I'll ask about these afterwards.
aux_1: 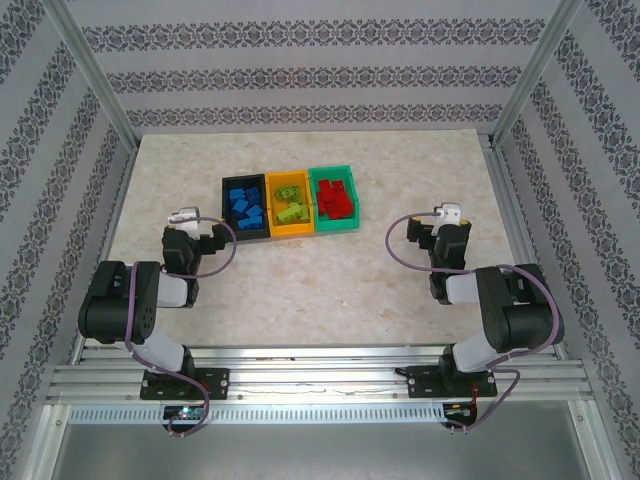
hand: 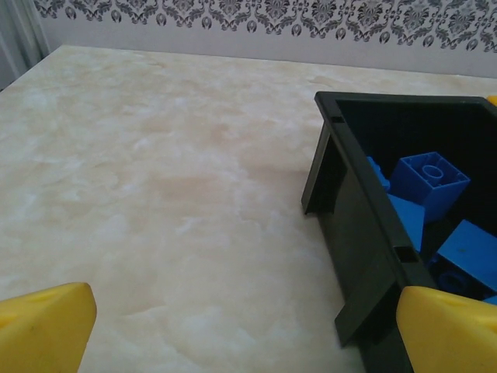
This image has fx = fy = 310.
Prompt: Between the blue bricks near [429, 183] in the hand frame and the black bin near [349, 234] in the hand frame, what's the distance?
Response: About 2.9 inches.

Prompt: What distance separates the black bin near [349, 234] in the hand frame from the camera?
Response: 6.3 inches from the camera.

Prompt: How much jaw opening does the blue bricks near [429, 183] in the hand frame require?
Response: Roughly 1.8 inches.

